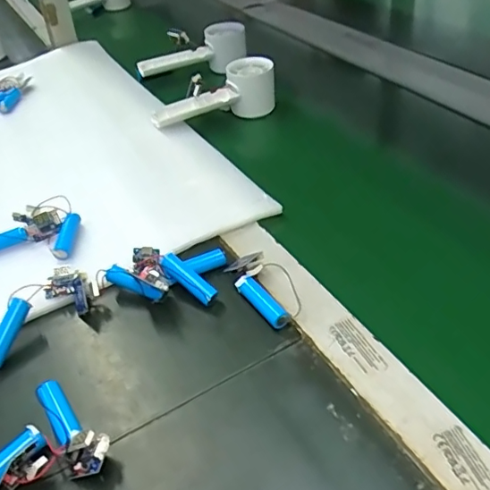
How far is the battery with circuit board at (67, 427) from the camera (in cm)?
31.4
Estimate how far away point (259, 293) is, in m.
0.383
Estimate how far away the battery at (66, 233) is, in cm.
45.4
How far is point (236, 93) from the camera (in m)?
0.597
